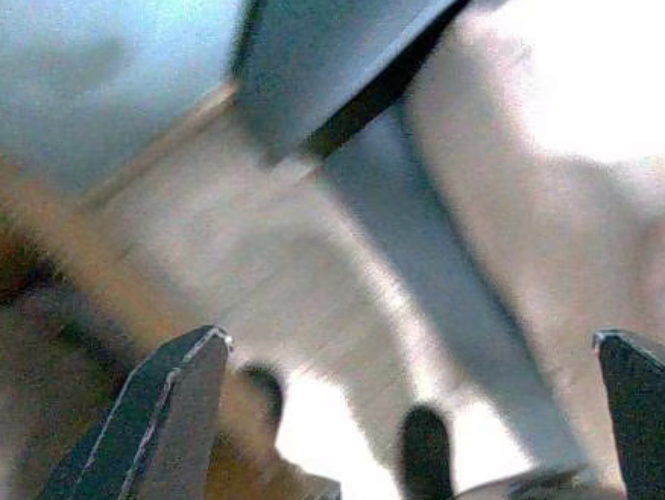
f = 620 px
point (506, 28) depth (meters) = 0.408
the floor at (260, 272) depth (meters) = 0.811
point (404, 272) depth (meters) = 0.680
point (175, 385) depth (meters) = 0.084
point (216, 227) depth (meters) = 0.800
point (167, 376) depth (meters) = 0.085
